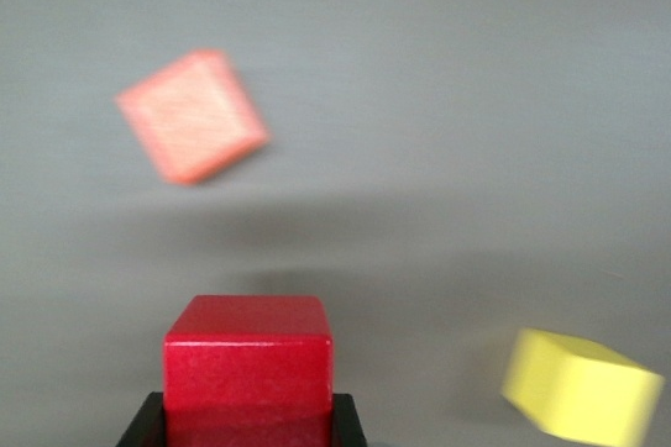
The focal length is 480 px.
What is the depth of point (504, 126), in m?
0.290
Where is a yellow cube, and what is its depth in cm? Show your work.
Location: (585, 393)
Opposite edges: (564, 438), (596, 343)
Span in pixels = √((596 − 564)² + (438 − 343)²) = 100 px
True span ≈ 6.4 cm
Distance from the camera = focal length × true span / span in pixels = 480 × 6.4 / 100 = 30.7 cm
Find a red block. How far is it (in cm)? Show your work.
Location: (246, 358)
Opposite edges: (164, 393), (331, 393)
Span in pixels = 331 − 164 = 167 px
True span ≈ 5.0 cm
Distance from the camera = focal length × true span / span in pixels = 480 × 5.0 / 167 = 14.4 cm
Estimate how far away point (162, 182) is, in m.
0.282
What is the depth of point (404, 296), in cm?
30.7
